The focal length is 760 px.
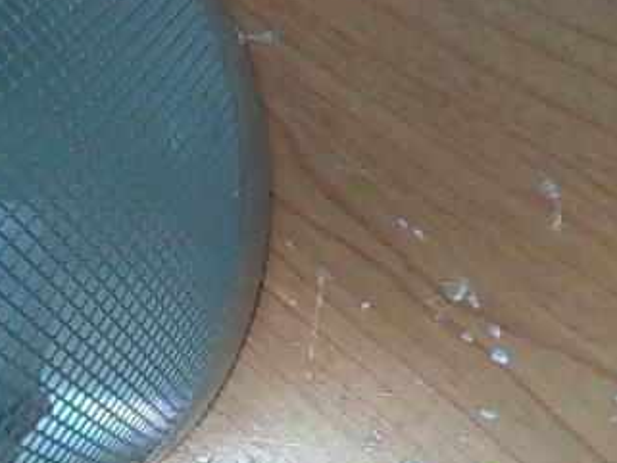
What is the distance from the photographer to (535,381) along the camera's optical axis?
0.165m

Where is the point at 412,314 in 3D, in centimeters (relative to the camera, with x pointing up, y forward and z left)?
(-1.9, 17.4, -2.3)

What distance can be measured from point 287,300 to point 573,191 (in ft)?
0.220

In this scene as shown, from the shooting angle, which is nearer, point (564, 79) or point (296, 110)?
point (564, 79)

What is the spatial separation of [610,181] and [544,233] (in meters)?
0.015

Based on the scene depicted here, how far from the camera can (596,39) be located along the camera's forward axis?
0.526 feet

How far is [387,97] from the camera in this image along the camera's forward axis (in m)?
0.175

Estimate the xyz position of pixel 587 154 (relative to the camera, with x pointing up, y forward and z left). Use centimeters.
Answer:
(1.5, 16.1, -5.5)

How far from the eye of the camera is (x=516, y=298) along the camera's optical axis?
0.545 ft

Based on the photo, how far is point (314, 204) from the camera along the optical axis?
7.17 inches

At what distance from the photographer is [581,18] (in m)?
0.161

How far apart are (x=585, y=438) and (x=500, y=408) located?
17 millimetres

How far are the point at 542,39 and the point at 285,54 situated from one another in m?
0.056

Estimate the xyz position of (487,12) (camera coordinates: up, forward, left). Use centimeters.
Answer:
(4.5, 16.8, -3.6)

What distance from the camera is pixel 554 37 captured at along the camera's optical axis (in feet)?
0.536

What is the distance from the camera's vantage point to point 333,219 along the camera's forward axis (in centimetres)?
18.1

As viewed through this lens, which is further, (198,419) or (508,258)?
(198,419)

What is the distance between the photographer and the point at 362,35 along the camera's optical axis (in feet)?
0.581

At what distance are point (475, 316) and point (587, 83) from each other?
0.051 metres

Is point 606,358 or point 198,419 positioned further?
point 198,419

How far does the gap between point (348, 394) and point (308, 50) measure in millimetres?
81
